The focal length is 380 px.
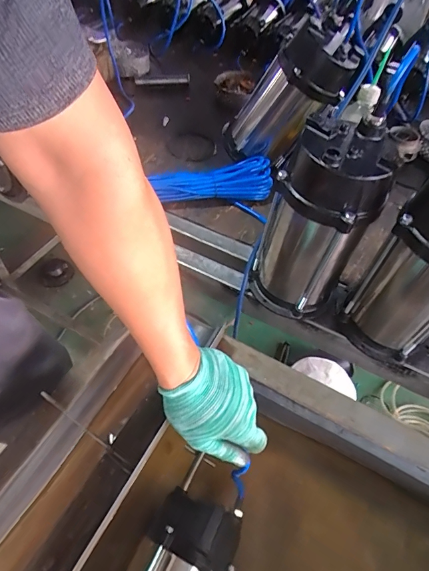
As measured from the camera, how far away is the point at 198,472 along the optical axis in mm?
566

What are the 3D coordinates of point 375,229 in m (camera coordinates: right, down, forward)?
(0.297, -0.103, 0.698)

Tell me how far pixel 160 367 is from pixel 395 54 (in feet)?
3.65

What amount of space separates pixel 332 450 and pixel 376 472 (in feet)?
0.20

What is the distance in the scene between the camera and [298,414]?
51.0 centimetres

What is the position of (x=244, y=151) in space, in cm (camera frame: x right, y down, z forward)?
(5.8, -25.6, 72.2)

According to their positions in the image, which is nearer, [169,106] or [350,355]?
[350,355]

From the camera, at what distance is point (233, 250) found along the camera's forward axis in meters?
0.64

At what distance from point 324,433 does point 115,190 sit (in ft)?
1.40

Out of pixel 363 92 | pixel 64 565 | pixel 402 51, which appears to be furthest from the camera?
pixel 402 51

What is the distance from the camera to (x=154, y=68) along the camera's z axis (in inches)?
42.65

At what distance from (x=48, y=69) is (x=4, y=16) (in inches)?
1.21

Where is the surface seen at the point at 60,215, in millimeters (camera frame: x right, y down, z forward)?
(-120, -54, 295)

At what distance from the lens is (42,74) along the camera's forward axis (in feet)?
0.72

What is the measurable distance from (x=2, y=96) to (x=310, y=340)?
19.89 inches

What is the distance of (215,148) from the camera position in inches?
32.09

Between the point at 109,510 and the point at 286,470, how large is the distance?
285 mm

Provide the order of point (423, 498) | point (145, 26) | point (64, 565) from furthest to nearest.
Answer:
point (145, 26)
point (423, 498)
point (64, 565)

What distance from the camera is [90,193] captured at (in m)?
0.27

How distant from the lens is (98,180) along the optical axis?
26.5 cm

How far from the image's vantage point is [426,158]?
82.7 centimetres

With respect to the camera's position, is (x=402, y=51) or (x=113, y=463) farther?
(x=402, y=51)

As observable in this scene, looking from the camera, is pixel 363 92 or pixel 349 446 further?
pixel 363 92
